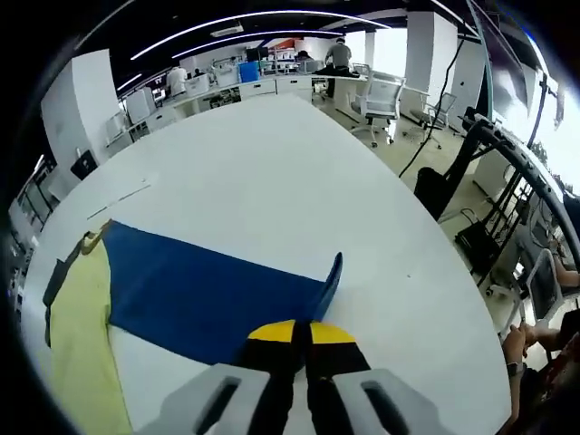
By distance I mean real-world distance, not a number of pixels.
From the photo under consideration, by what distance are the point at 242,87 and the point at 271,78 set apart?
1.149ft

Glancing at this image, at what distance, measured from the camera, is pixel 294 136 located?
385mm

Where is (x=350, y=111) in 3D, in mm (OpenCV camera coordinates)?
(812, -1934, 2517)

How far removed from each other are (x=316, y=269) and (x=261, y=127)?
0.425 m

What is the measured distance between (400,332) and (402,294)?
0.126 ft

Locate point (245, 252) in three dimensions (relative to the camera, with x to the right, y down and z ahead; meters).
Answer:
(-0.059, 0.021, 0.200)

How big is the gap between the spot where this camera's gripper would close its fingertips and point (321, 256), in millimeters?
74

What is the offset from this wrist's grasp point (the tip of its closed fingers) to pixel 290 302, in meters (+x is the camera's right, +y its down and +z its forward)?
(-0.019, 0.005, 0.032)

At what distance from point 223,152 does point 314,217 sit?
0.896ft

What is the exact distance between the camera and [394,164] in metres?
1.751

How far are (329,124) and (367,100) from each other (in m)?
1.749

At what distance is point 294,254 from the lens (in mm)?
196

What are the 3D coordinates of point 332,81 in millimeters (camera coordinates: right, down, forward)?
(701, -3252, 3074)

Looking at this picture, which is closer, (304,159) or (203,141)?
(304,159)

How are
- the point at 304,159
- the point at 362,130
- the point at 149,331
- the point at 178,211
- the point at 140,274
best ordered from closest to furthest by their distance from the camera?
1. the point at 149,331
2. the point at 140,274
3. the point at 178,211
4. the point at 304,159
5. the point at 362,130

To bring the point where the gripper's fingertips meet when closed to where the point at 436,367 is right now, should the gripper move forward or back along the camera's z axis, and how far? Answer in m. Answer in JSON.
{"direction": "back", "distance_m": 0.022}

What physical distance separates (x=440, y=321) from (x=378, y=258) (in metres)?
0.097

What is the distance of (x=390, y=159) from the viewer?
181.4cm

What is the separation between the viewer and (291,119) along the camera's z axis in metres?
0.469

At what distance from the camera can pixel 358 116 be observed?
2.337m

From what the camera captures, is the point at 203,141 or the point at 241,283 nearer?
the point at 241,283

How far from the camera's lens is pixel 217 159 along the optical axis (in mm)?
345

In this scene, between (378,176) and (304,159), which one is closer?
(378,176)

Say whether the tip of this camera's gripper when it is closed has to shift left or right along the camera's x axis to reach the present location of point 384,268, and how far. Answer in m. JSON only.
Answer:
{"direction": "right", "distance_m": 0.076}

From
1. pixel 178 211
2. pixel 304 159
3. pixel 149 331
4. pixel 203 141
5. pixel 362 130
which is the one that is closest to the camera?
pixel 149 331

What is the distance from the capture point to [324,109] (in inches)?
116.75

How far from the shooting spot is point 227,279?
0.177 m
